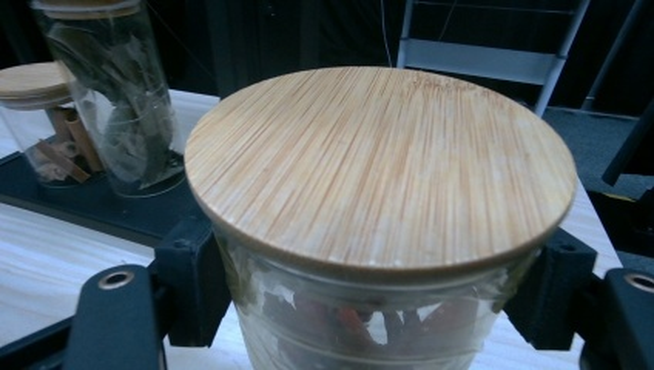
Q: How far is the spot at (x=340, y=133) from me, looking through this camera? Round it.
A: Around 7 centimetres.
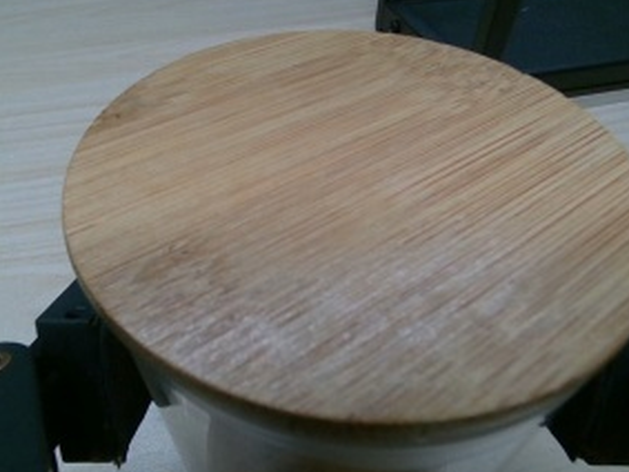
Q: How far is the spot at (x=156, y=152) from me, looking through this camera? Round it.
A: Around 5 centimetres.
